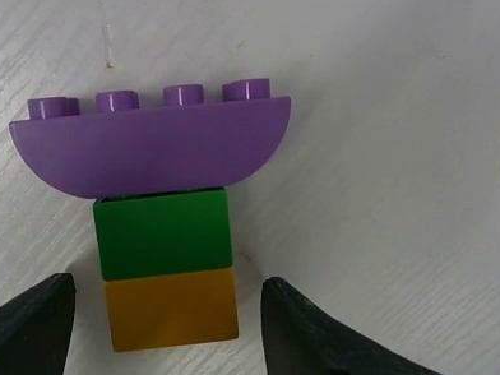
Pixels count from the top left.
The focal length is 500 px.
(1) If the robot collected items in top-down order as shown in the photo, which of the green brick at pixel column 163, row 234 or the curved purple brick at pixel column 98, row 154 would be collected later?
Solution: The green brick.
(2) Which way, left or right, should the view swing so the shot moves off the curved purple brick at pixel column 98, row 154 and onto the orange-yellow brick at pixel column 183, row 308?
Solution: Right.
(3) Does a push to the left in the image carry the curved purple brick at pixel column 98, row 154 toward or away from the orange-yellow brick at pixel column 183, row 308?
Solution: Away from.
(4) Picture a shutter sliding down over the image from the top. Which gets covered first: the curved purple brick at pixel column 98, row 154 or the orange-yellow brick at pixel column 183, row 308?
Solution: The curved purple brick.
